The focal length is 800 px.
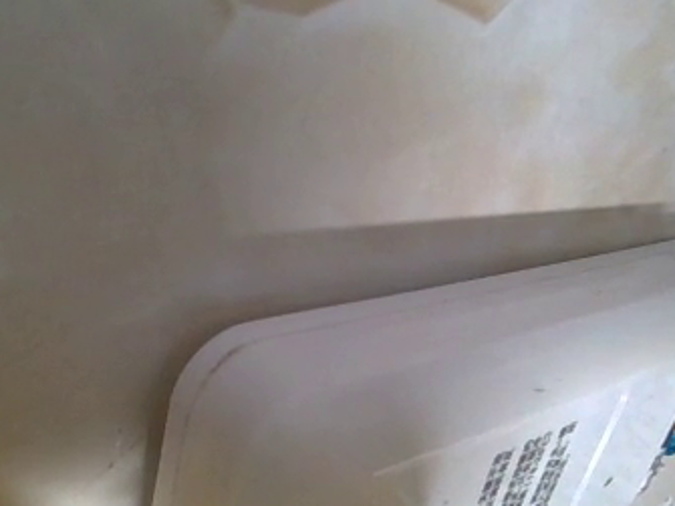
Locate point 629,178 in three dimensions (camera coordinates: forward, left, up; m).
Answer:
(0.128, -0.045, 0.011)

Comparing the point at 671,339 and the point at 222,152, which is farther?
the point at 671,339

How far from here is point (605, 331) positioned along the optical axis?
0.109m

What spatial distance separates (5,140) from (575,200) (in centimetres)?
8.6

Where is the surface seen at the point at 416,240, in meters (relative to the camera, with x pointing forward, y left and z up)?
(0.099, -0.009, 0.001)

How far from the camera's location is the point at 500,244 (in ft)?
0.369

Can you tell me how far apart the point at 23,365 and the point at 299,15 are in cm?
4.0

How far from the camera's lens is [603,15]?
4.11 inches

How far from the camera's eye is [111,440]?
0.080 meters

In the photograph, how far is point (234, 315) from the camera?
8.4 centimetres

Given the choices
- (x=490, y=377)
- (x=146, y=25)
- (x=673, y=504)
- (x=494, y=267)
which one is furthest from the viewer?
(x=673, y=504)

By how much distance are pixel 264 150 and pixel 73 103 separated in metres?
0.021

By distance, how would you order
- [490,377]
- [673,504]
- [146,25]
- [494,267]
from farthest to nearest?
[673,504]
[494,267]
[490,377]
[146,25]

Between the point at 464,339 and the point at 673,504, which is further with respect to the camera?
the point at 673,504

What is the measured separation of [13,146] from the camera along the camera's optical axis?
0.197 feet

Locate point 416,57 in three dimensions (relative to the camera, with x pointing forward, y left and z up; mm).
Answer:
(85, -8, 20)

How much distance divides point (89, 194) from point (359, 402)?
33 millimetres

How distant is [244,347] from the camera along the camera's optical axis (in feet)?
0.261

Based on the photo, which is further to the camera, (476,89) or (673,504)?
(673,504)

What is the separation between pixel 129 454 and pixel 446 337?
0.123 feet

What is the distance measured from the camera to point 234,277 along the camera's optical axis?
0.268ft

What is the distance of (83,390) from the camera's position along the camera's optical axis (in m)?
0.075

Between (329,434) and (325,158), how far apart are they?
0.092 feet
